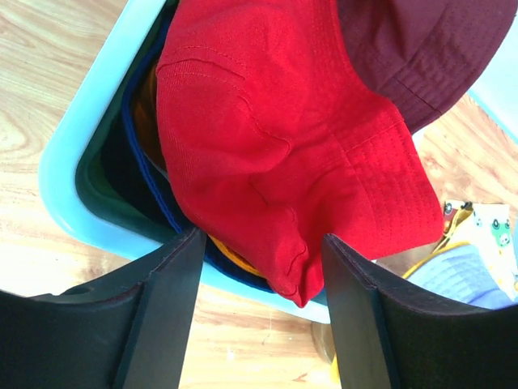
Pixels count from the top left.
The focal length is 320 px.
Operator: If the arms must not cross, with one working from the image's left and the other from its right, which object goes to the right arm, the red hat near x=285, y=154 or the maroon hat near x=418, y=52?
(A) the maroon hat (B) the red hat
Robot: (A) the maroon hat
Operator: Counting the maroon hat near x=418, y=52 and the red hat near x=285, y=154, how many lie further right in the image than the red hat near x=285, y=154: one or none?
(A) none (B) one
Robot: (B) one
